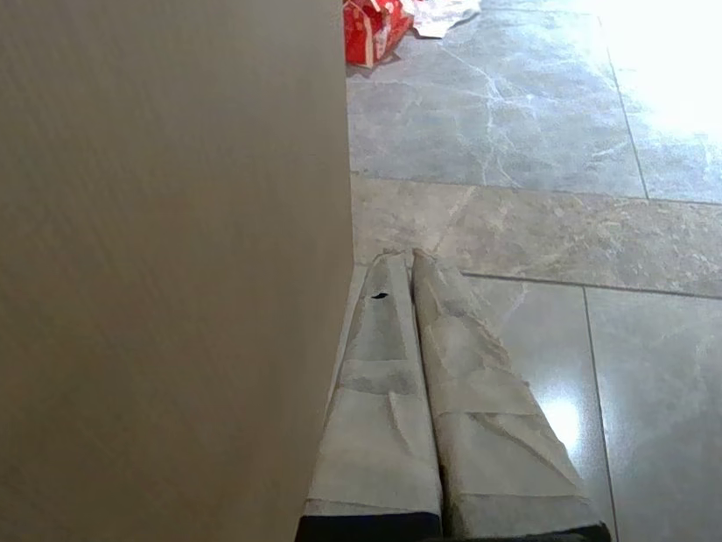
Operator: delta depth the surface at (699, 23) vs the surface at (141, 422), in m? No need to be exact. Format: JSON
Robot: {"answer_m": 1.4}
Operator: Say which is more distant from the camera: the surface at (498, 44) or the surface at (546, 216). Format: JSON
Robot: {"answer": "surface at (498, 44)"}
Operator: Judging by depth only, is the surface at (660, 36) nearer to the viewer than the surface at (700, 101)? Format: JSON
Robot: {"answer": false}
